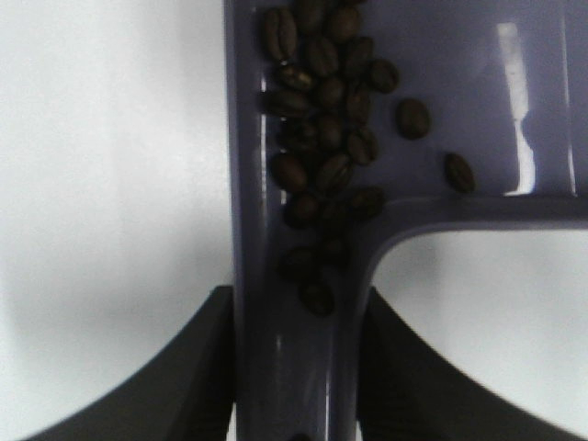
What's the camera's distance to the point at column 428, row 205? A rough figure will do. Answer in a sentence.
The point at column 428, row 205 lies at roughly 12 cm from the camera.
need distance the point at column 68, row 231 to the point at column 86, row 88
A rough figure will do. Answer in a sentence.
Measured in 3D, the distance from the point at column 68, row 231 to the point at column 86, row 88 is 4 cm.
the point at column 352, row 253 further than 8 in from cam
No.
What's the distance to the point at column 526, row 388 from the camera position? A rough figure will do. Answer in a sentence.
The point at column 526, row 388 lies at roughly 14 cm from the camera.
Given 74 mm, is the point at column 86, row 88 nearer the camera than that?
No.
